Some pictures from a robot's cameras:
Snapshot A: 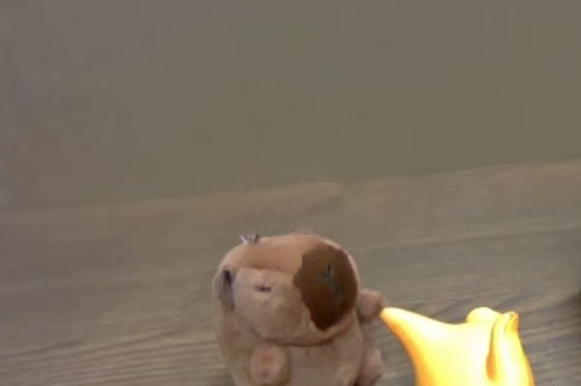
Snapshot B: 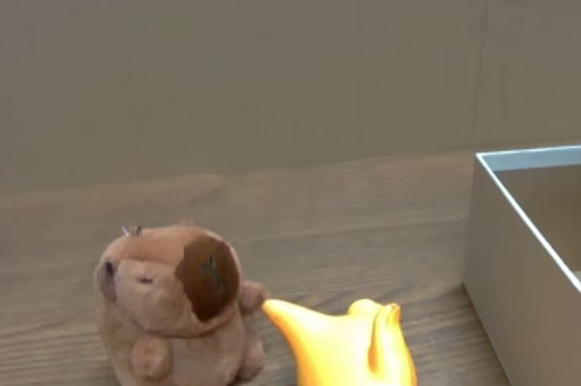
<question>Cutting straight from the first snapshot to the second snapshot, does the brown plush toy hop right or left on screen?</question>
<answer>Left</answer>
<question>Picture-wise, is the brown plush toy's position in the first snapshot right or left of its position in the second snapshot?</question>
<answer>Right</answer>
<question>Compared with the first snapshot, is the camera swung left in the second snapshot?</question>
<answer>No</answer>
